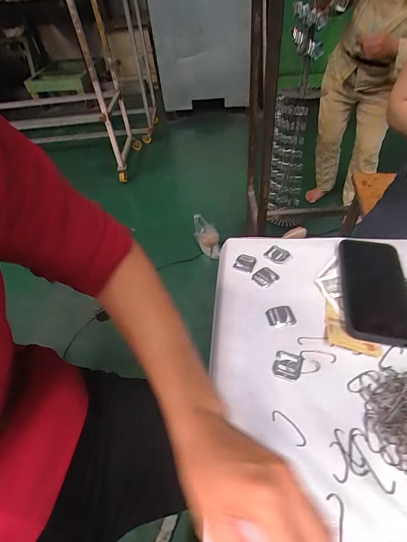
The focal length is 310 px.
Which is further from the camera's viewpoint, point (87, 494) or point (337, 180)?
point (337, 180)

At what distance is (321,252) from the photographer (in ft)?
1.549

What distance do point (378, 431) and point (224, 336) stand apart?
0.188 m

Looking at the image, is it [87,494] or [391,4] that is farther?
[391,4]

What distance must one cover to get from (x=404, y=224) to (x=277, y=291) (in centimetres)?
42.7

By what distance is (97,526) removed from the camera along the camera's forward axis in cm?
36.1

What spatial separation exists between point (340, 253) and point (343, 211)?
3.041ft

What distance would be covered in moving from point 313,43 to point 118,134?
2047 millimetres

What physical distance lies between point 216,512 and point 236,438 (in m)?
0.045

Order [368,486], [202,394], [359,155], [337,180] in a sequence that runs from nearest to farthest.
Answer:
[202,394] < [368,486] < [359,155] < [337,180]

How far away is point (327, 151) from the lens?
70.01 inches

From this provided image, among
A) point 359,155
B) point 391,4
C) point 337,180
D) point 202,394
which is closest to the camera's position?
point 202,394

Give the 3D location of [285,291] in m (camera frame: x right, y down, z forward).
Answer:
(0.114, 0.029, 0.429)

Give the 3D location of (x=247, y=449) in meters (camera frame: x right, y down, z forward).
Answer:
(0.030, 0.122, 0.209)

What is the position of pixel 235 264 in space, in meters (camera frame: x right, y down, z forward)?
(0.049, -0.010, 0.467)

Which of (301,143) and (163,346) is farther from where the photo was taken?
(301,143)

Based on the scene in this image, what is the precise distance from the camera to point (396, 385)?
1.063 ft

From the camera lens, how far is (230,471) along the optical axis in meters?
0.192

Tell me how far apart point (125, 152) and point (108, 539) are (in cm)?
264.1

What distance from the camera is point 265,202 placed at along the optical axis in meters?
1.014

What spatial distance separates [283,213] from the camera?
1.351 meters

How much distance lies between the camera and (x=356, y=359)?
1.167 feet

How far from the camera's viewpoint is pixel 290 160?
1.530m
